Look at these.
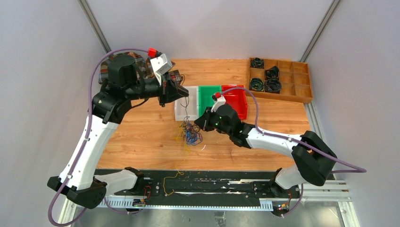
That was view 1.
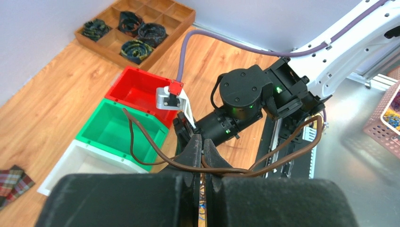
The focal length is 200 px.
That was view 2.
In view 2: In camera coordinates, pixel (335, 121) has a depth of 26.1 inches.
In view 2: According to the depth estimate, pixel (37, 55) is 23.5 inches from the camera.
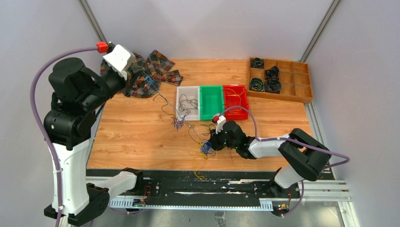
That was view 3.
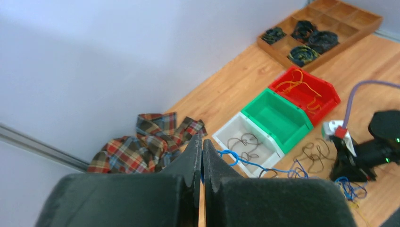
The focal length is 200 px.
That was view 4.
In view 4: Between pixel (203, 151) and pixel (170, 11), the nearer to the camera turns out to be pixel (203, 151).
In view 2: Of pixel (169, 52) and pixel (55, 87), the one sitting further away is pixel (169, 52).
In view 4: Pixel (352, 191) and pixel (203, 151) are 22.5 inches apart.
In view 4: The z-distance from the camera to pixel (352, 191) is 19.9 inches.
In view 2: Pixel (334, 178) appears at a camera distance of 22.3 inches.
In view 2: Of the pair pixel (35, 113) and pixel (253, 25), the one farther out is pixel (253, 25).
